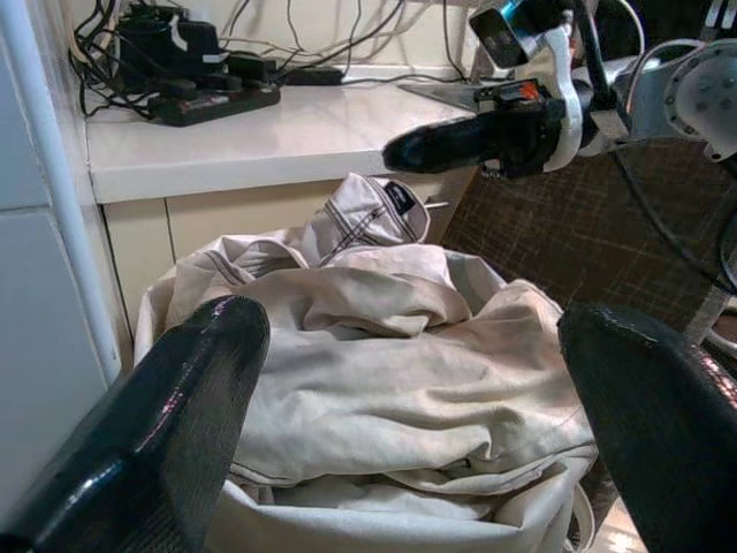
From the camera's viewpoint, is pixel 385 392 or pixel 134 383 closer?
pixel 134 383

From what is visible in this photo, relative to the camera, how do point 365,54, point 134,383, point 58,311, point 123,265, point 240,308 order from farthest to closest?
point 365,54, point 123,265, point 58,311, point 240,308, point 134,383

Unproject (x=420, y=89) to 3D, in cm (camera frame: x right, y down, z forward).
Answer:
(10.6, -40.2, 100.4)

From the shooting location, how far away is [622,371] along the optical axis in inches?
3.18

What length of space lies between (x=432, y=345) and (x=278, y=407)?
0.384 ft

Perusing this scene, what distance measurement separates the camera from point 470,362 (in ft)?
1.076

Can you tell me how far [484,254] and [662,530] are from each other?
61.8 centimetres

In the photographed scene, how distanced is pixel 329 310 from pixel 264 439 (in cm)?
10.4

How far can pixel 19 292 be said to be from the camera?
0.265 m

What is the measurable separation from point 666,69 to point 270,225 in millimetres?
531

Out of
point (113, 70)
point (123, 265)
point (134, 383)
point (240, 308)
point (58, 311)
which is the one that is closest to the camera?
point (134, 383)

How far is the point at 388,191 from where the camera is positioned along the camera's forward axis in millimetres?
530

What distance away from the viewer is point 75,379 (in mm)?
313

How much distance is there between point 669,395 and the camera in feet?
0.229

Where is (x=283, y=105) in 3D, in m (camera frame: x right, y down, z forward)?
(-0.158, -0.308, 0.840)

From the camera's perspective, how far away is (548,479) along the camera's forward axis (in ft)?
1.085

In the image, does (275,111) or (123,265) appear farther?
(275,111)

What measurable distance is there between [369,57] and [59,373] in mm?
970

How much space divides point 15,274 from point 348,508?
232mm

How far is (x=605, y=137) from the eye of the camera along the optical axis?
31.8 centimetres

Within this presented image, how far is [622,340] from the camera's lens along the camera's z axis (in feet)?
0.265

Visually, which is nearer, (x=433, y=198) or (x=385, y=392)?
(x=385, y=392)

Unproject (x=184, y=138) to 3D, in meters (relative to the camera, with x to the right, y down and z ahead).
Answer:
(-0.259, -0.190, 0.646)
